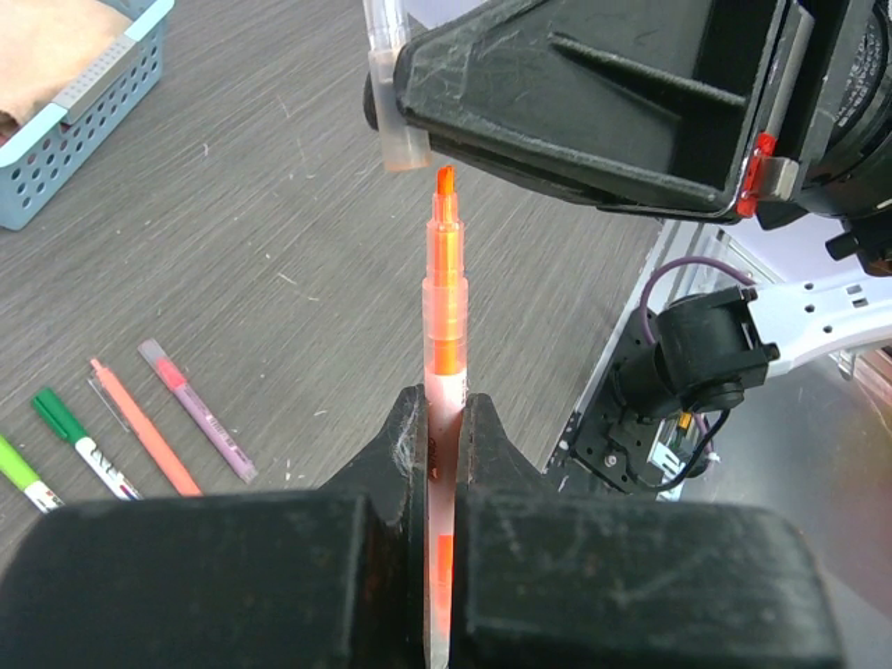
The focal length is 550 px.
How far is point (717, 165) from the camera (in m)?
0.124
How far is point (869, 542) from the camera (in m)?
0.579
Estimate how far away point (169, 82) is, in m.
0.473
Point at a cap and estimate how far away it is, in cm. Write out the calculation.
Pixel: (48, 404)
Opposite edges: (38, 393), (77, 440)
Span in the image = √((77 - 38)² + (440 - 393)²) = 61 px
Physical span ≈ 3.8 cm
Distance = focal length × physical span / span in the image = 550 × 3.8 / 61 = 34.3 cm
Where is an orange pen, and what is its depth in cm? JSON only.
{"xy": [147, 432], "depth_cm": 34.9}
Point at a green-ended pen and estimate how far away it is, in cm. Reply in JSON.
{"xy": [17, 470], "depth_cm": 31.2}
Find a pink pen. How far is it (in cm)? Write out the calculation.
Pixel: (154, 354)
Opposite edges: (144, 342), (252, 478)
Span in the image = √((252 - 144)² + (478 - 342)²) = 174 px
Physical span ≈ 12.0 cm
Distance = focal length × physical span / span in the image = 550 × 12.0 / 174 = 37.9 cm
